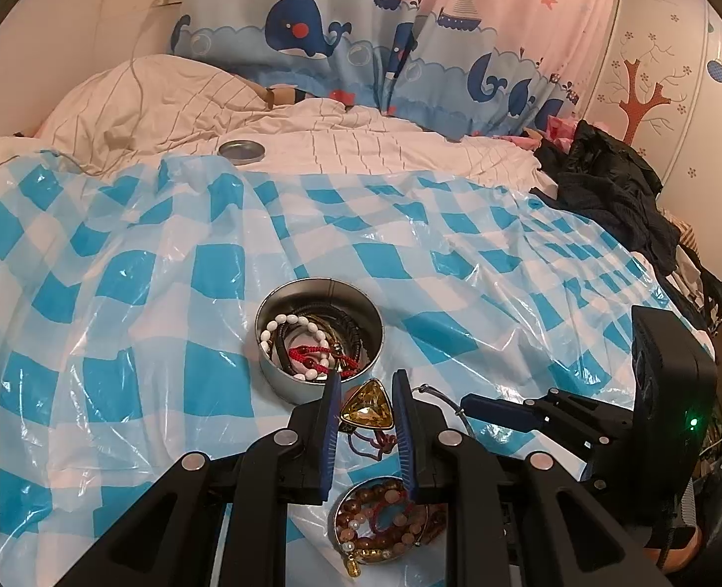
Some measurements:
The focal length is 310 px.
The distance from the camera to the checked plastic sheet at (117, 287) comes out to 21 cm.
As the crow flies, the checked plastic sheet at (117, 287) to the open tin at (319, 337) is 20 cm.
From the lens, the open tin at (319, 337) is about 27 cm away.
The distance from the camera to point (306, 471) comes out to 7 cm.
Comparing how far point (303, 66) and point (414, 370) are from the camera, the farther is point (303, 66).
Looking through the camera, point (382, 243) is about 36 cm away.
